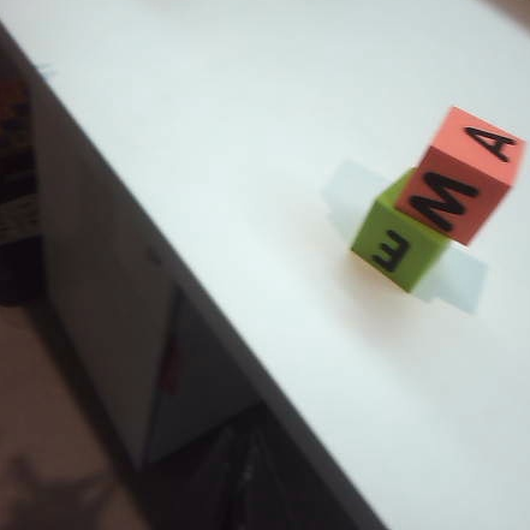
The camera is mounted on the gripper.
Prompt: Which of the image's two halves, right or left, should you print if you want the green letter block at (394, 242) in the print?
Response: Right.

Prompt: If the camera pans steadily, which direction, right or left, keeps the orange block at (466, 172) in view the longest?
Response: Right.

